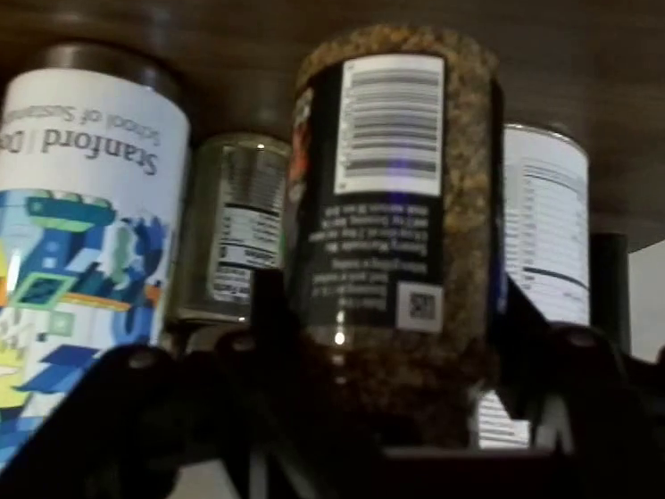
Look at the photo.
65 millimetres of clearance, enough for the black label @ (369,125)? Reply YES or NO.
YES
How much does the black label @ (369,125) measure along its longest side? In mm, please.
62
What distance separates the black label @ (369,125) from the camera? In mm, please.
145
